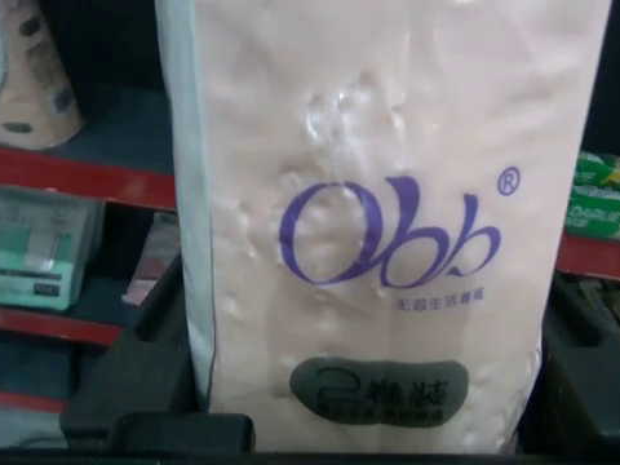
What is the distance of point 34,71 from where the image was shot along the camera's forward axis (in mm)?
396

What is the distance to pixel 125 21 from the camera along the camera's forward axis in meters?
0.485

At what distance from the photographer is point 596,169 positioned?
46.8cm

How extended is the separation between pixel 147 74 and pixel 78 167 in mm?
154

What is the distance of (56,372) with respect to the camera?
1048 mm

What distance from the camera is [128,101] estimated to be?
1.695 feet

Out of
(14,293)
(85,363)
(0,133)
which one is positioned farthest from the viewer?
(85,363)

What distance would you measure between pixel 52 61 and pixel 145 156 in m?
0.119

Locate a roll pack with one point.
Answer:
[384,142]

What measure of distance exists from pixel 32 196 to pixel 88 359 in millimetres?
458

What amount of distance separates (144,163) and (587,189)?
0.466m

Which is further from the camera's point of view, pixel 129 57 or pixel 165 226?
pixel 165 226

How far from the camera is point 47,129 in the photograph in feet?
1.435

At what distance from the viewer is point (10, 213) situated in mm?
779

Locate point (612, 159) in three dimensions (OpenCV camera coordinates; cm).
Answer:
(34.5, -8.3, 48.0)

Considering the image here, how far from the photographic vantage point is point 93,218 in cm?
81.5

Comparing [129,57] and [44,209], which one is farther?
[44,209]

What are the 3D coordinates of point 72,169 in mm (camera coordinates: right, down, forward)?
(-250, -66, 452)
